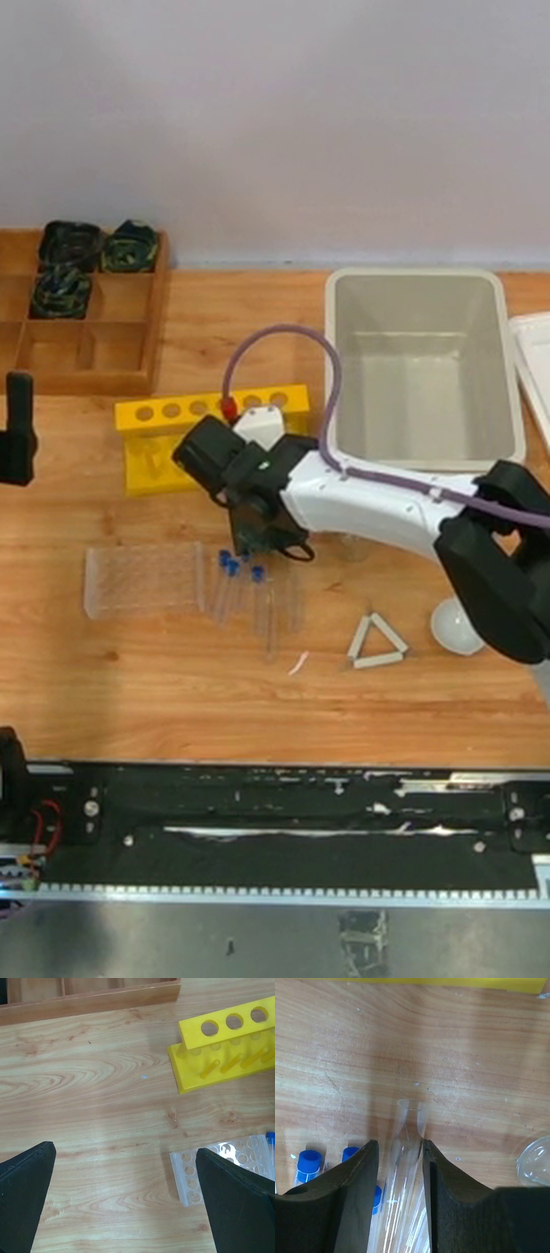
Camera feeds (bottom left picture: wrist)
From the camera's viewpoint, the farther of point [106, 1181] and point [252, 1195] is point [106, 1181].
Weighing point [245, 1021] against point [68, 1168] for camera distance, the nearer is point [245, 1021].
A string stretched from point [252, 1195] to point [129, 1100] would measure 31.7 cm.
The segment joining point [106, 1181] and point [26, 1135] has a length of 14.8 cm.
Measured point to point, point [68, 1168] and point [118, 1205] are 9.6 cm apart.
